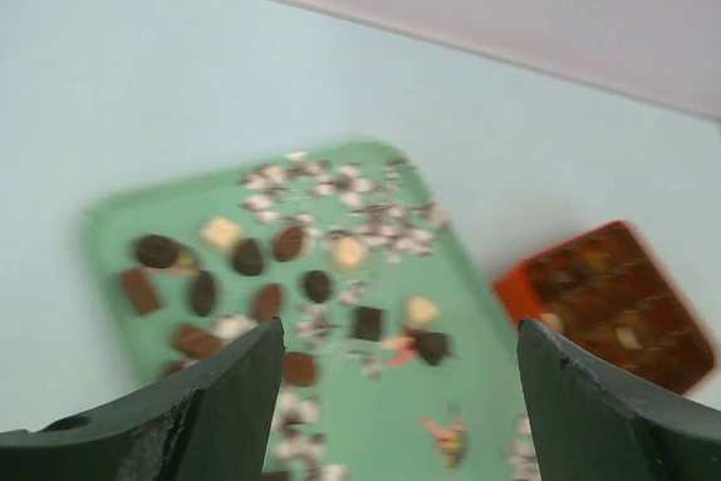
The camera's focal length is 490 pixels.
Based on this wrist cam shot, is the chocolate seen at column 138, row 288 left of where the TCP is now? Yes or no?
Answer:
yes
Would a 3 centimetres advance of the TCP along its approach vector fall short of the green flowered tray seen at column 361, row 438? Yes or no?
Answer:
yes
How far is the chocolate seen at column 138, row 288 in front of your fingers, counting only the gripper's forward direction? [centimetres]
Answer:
14.0
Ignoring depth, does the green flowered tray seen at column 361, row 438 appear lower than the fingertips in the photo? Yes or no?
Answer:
yes
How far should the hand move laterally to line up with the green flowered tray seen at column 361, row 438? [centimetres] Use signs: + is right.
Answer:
-3.3
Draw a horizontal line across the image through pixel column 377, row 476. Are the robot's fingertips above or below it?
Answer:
above
